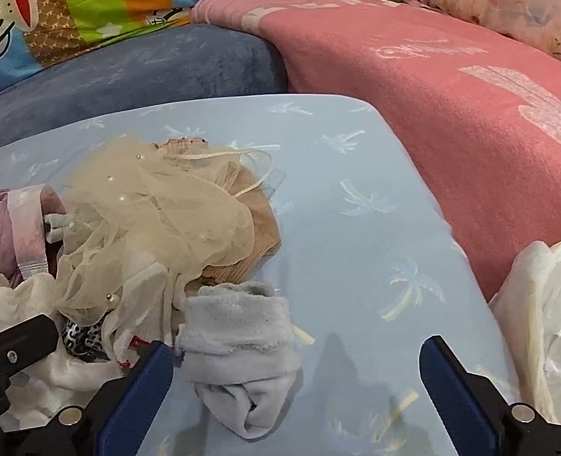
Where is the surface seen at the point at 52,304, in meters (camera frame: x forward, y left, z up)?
(0.139, 0.114, -0.035)

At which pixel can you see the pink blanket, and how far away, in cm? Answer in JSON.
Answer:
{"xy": [489, 148], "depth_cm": 31.3}

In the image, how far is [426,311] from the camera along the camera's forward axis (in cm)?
18.6

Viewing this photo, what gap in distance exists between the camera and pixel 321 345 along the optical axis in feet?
0.572

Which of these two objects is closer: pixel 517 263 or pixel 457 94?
pixel 517 263

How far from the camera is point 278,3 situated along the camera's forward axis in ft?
2.284

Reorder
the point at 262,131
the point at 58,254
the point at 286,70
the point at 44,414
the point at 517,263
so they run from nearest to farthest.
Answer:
the point at 44,414
the point at 58,254
the point at 517,263
the point at 262,131
the point at 286,70

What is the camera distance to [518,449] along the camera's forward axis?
0.048 meters

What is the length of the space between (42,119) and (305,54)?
47.3cm

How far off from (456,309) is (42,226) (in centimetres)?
26.1

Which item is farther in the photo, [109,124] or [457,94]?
[109,124]

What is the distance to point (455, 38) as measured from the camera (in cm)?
54.9

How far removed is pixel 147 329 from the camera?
0.483 ft

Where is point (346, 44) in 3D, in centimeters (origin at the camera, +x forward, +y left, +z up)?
(46.5, -9.6, 28.5)

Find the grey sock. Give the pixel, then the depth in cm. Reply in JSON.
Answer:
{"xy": [240, 341], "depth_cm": 12.8}

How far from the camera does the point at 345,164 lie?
29.2 centimetres

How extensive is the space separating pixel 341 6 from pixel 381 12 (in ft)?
0.304

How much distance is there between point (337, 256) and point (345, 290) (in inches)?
1.04

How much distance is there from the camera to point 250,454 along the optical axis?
133 millimetres
